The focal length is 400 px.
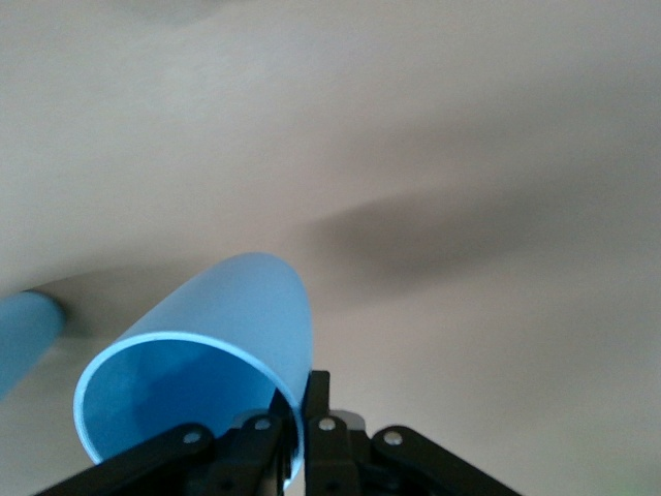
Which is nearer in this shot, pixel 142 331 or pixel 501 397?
pixel 142 331

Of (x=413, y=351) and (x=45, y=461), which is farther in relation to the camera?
(x=45, y=461)

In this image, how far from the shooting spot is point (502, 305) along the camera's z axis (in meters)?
0.356

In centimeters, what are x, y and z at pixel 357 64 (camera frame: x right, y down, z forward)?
(1.8, -13.5, 29.0)

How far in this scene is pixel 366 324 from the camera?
1.214ft

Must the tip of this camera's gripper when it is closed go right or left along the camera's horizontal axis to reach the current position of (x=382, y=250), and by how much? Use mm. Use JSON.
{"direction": "right", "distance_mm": 53}

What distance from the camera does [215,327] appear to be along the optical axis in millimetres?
123

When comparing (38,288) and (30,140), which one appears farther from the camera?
(38,288)

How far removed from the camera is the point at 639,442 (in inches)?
16.05

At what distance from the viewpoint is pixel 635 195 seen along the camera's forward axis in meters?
0.315

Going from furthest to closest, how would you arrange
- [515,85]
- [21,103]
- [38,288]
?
[38,288]
[21,103]
[515,85]

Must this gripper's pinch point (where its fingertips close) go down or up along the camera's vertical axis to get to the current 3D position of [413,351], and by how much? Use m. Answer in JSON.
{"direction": "down", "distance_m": 0.037}

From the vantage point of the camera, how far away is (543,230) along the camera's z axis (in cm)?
32.9

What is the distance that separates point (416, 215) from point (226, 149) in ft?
0.532

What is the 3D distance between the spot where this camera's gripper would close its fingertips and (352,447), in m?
0.054

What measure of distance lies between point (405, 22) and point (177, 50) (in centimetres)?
16.6

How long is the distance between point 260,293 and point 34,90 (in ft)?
0.950

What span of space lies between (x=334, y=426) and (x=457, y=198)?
24.7cm

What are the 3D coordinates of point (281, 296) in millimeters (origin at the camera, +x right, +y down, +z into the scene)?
(-21, 19, 162)

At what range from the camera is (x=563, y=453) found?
418 mm

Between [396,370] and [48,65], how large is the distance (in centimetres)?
38.7

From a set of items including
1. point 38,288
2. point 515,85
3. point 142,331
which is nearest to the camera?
point 142,331

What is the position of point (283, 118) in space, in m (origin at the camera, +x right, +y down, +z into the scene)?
(-0.038, -0.101, 0.306)

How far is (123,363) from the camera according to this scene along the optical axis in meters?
0.145

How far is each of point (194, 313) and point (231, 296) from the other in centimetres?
1.8

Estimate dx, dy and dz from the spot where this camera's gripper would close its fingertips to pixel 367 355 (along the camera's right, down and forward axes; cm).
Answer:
(4.3, 4.2, 21.9)

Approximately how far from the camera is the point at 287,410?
5.10 inches
